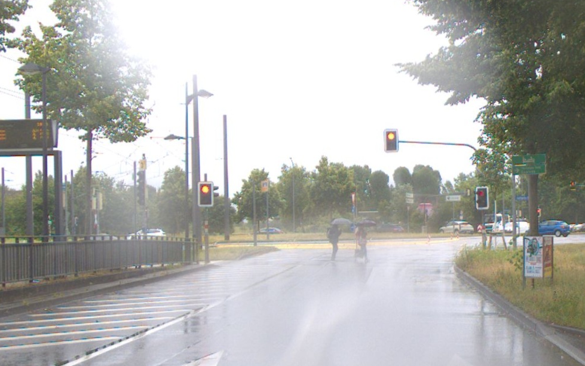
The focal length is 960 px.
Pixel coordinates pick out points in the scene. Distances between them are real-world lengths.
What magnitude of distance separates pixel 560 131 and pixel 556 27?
5.23 meters

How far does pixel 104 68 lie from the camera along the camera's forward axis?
25112 millimetres

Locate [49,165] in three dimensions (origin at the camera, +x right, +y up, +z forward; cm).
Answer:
(-530, 35, 2203)

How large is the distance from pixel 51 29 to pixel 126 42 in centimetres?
258

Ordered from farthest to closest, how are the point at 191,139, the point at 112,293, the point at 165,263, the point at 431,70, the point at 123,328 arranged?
the point at 191,139
the point at 165,263
the point at 431,70
the point at 112,293
the point at 123,328

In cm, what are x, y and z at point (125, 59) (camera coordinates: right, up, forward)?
(-426, 303, 2586)

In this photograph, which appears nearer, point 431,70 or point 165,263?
point 431,70

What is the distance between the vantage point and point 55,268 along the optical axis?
21912mm

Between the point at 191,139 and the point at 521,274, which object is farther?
the point at 191,139

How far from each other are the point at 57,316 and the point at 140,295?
5.43 meters

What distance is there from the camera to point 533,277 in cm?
2093

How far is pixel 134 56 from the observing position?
85.8ft

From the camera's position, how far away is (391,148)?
43143mm

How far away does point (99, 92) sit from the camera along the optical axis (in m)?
24.7

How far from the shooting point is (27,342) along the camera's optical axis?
43.8ft

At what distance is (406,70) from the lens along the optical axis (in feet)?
80.9

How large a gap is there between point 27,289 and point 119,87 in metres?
7.33

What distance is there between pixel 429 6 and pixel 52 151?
9.88 m

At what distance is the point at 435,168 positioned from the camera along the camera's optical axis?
260 feet

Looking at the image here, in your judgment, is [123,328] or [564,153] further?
[564,153]

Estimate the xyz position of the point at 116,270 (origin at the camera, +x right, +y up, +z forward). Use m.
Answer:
(-4.71, -2.28, 26.84)

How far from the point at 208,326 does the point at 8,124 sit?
18620 millimetres

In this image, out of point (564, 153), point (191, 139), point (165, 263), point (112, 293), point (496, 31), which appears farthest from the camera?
point (191, 139)
